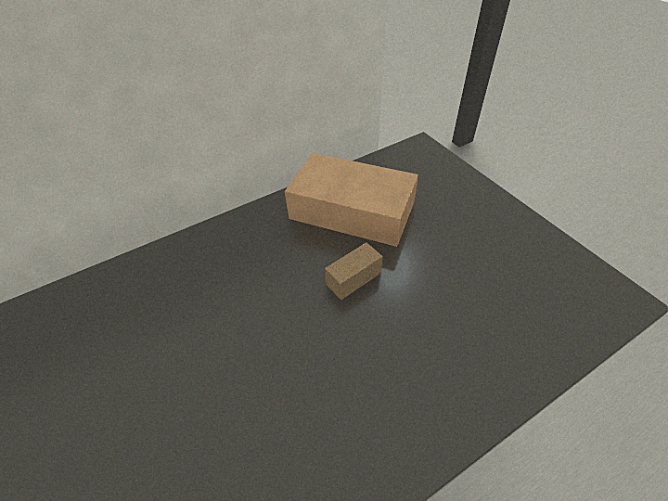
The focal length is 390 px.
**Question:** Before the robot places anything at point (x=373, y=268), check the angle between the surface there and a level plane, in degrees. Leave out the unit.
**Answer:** 89

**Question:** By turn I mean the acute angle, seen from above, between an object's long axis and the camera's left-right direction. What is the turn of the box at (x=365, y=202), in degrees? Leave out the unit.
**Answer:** 21

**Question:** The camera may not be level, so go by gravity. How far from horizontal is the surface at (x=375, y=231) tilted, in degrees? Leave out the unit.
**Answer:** 90

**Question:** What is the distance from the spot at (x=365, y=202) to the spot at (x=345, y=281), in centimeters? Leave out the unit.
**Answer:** 16.9

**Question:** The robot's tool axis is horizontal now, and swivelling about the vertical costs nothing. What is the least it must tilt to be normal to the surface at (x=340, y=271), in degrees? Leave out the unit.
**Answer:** 90

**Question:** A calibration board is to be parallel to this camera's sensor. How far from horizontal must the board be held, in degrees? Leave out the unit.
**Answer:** 41

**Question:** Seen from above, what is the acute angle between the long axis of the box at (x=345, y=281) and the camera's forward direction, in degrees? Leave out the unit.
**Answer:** 55

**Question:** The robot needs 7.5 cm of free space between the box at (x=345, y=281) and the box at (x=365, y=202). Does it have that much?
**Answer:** no

